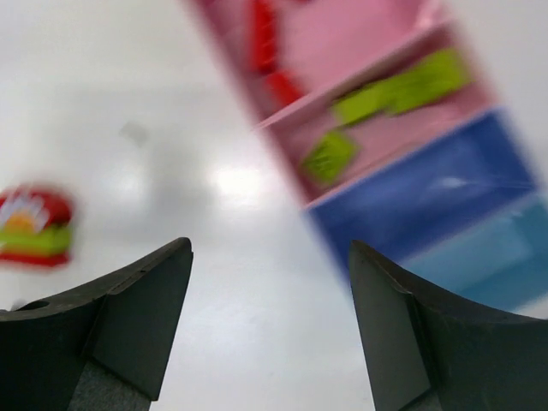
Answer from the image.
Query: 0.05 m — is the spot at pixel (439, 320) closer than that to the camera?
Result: no
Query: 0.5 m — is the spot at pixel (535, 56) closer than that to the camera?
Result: yes
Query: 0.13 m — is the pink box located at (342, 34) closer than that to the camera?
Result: no
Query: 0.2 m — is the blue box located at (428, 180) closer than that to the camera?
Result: no
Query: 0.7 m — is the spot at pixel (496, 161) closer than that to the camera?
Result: yes
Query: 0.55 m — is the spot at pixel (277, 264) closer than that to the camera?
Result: yes
